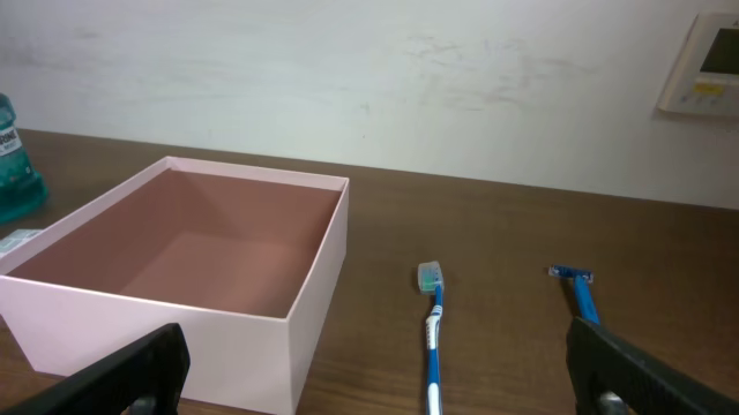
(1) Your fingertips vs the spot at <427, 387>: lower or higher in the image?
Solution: higher
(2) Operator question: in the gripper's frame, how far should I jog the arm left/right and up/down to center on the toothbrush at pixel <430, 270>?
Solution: right 6.2cm; down 14.3cm
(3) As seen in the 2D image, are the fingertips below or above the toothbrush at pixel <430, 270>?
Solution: below
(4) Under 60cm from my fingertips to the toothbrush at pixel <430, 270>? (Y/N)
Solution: Y
